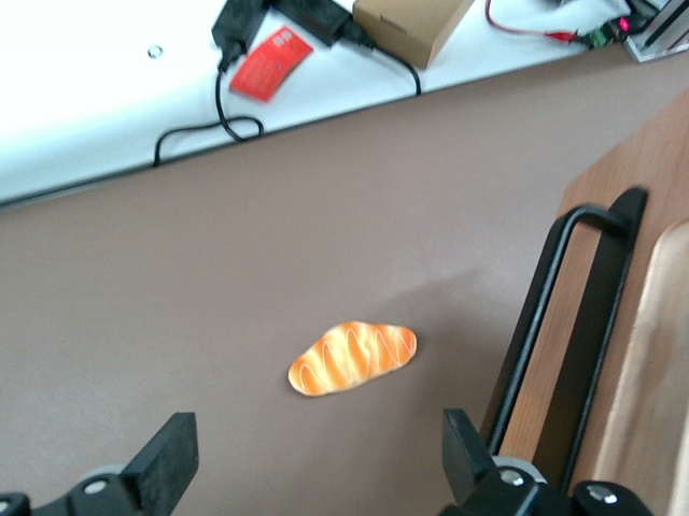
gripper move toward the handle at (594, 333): right: 128 millimeters, up: 15 millimeters, forward: 32 millimeters
